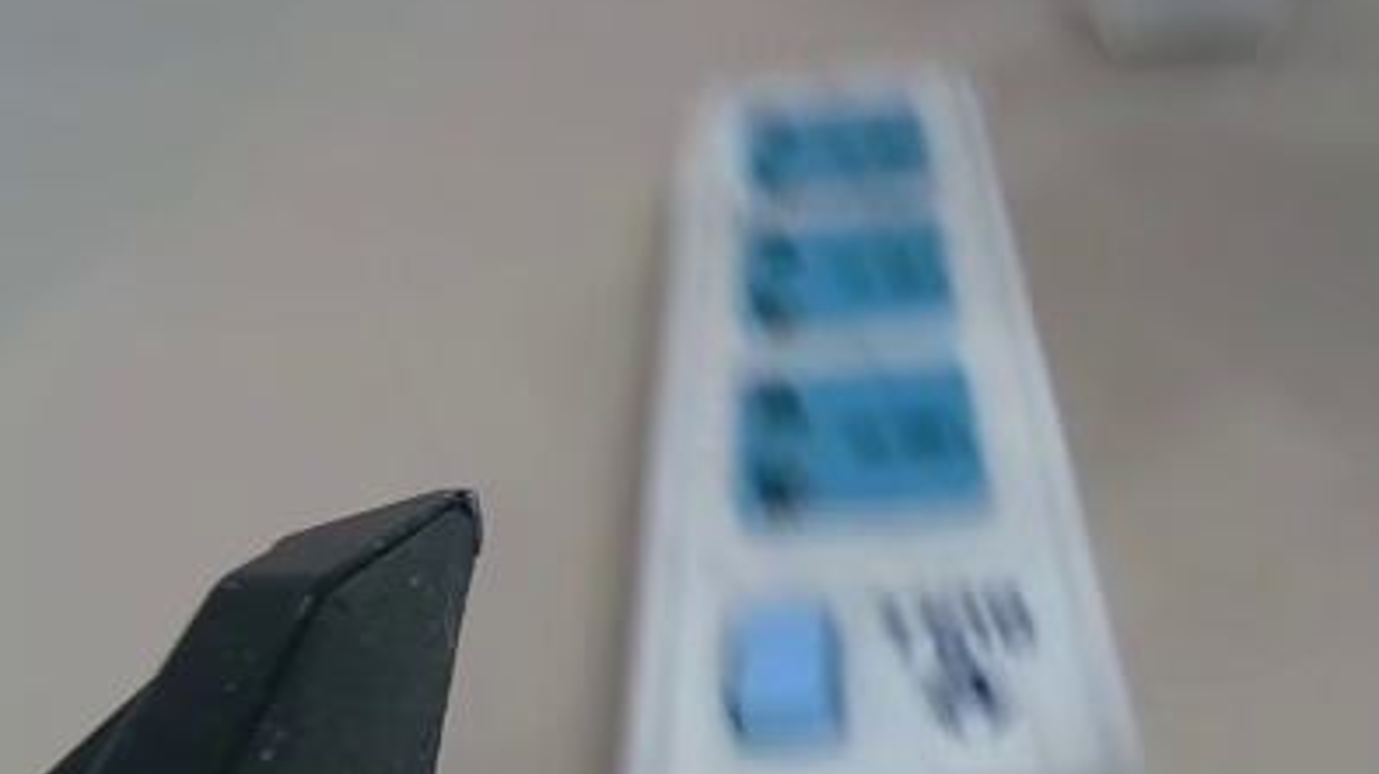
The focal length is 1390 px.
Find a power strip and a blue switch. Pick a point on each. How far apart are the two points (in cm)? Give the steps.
Power strip: pixel (883, 723), depth ≈ 15.2 cm
Blue switch: pixel (782, 684), depth ≈ 15.3 cm
Gap in the image plane ≈ 1.2 cm
Depth gap = 15.3 - 15.2 = 0.1 cm
Distance = √(gap in the image plane² + depth gap²) = √(1.2² + 0.1²) = 1.2 cm
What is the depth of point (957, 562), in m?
0.169
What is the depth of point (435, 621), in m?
0.095
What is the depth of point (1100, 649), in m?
0.158
